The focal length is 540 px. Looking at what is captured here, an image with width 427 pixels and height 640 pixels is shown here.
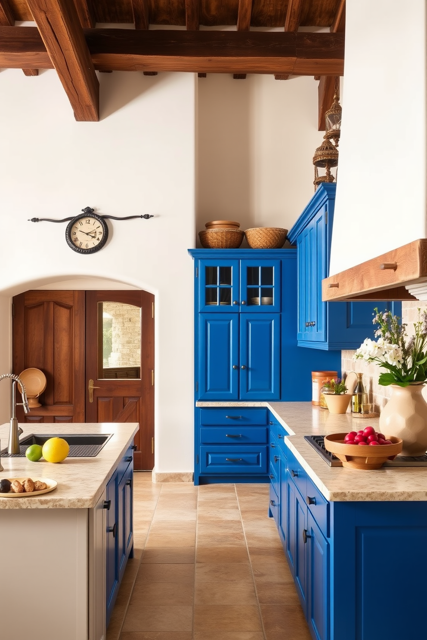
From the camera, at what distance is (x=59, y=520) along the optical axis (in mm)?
2100

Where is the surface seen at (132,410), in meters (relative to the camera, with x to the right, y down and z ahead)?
(-0.87, 0.98, 5.85)

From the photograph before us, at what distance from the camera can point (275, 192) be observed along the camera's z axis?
573 cm

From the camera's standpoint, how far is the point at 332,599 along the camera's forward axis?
1970 mm

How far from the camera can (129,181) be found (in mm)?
5289

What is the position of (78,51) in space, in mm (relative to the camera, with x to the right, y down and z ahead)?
(-1056, -2099, 4223)

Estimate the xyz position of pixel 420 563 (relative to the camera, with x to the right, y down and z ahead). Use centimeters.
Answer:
(76, 89, 198)

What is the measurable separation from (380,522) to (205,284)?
3459mm

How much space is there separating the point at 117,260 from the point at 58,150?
3.99 feet

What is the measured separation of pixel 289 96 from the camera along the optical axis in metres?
5.76

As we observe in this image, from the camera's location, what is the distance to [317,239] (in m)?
4.09

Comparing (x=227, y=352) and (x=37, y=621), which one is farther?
(x=227, y=352)

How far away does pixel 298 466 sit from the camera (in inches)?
109

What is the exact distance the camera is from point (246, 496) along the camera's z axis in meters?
4.88

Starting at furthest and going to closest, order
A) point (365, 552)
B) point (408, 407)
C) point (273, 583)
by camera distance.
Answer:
point (273, 583), point (408, 407), point (365, 552)

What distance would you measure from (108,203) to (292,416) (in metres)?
2.87

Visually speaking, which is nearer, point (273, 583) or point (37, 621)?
point (37, 621)

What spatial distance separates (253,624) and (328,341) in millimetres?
1838

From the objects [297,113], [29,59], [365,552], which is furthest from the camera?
[297,113]

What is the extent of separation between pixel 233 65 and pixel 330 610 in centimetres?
439

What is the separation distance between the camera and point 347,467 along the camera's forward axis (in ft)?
7.49

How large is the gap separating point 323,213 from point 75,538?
265cm

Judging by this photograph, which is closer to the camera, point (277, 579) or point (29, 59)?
point (277, 579)
